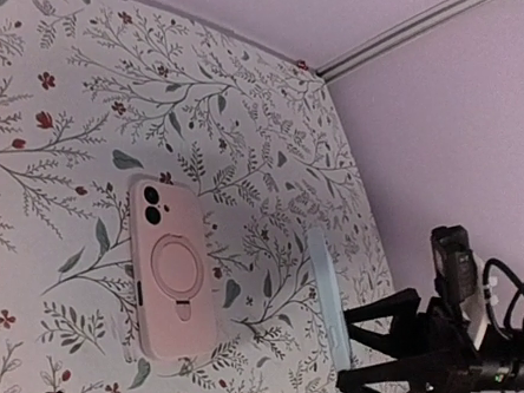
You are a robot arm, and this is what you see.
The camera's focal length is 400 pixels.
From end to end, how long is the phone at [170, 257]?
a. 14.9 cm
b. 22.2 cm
a
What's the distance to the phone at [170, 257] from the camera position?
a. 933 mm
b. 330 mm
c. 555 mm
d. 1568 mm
b
